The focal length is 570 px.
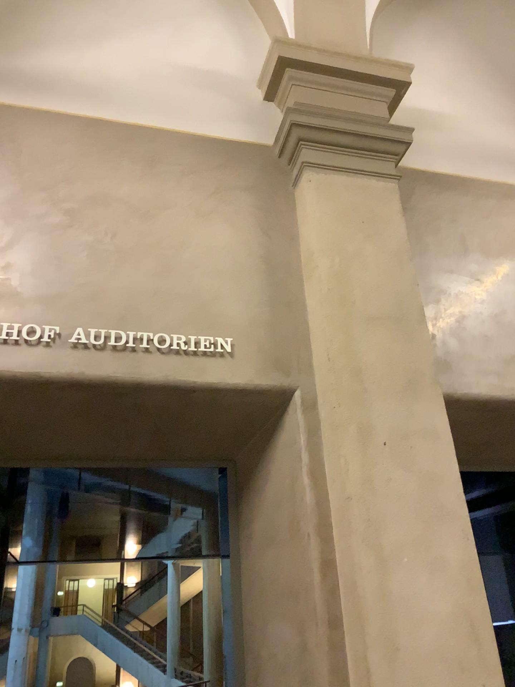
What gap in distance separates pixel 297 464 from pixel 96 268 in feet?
4.16

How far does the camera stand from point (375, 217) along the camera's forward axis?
298cm

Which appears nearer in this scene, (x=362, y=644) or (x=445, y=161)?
(x=362, y=644)

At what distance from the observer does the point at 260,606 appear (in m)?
2.54

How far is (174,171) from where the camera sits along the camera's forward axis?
9.88ft

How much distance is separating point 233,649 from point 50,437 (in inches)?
52.3

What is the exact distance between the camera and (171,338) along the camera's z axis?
8.41 feet

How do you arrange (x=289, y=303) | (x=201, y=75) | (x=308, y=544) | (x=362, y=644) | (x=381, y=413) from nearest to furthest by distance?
(x=362, y=644)
(x=308, y=544)
(x=381, y=413)
(x=289, y=303)
(x=201, y=75)

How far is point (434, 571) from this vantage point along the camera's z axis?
7.21 feet

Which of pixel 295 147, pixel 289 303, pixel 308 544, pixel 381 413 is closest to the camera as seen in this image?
pixel 308 544

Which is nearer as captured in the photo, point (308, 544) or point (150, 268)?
point (308, 544)

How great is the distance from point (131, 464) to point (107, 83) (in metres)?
2.08

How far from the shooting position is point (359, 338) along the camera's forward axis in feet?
8.54

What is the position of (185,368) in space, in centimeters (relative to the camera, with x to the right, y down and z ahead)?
(-31, 14, 252)

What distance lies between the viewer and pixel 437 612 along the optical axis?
2127 millimetres

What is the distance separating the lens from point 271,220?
9.95 ft

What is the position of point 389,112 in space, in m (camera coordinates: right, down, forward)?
(0.79, -1.32, 3.39)

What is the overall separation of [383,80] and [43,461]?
9.25ft

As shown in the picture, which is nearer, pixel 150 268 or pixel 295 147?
pixel 150 268

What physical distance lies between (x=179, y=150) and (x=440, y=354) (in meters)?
1.77

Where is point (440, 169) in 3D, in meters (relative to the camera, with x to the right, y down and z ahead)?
(1.15, -1.05, 3.58)

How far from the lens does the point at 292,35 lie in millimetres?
3457

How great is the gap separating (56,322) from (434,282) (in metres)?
1.97
